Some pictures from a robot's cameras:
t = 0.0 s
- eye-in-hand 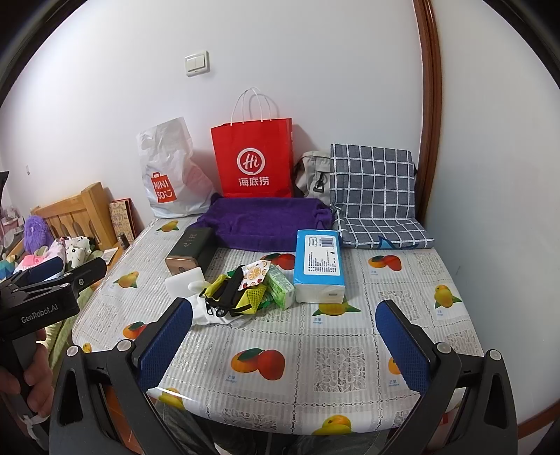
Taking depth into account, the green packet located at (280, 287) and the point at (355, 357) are 170mm apart.
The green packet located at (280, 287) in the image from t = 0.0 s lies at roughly 353mm from the camera.
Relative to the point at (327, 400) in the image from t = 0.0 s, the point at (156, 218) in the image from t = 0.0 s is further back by 447mm.
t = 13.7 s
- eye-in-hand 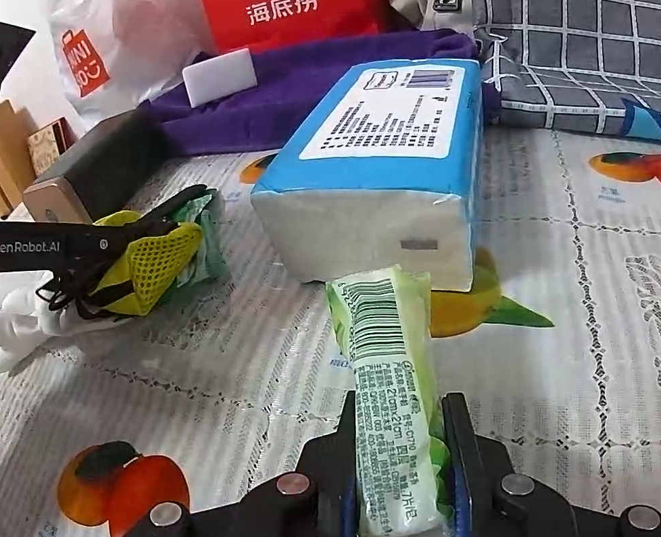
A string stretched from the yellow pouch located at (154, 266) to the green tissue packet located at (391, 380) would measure 154mm.
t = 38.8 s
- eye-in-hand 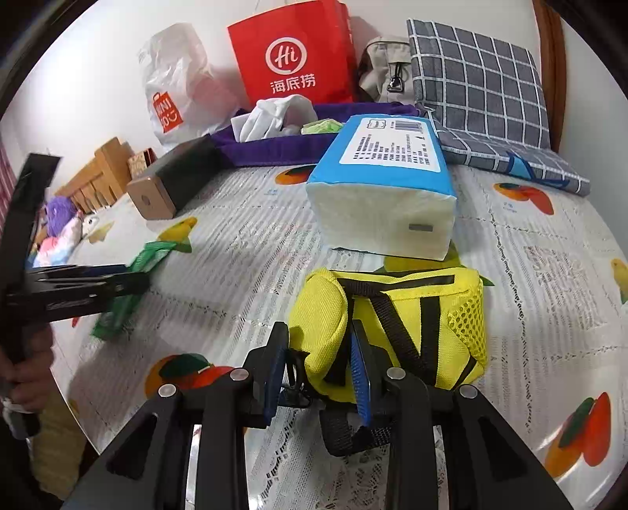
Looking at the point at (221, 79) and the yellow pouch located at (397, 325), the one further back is the point at (221, 79).
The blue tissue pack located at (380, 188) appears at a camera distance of 124mm.
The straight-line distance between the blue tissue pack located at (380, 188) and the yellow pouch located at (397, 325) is 72mm.
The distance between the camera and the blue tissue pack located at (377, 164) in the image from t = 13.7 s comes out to 159mm.
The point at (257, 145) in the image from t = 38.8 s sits 282mm from the camera.
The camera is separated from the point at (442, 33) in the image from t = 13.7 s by 351mm.
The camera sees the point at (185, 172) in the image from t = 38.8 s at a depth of 260mm.
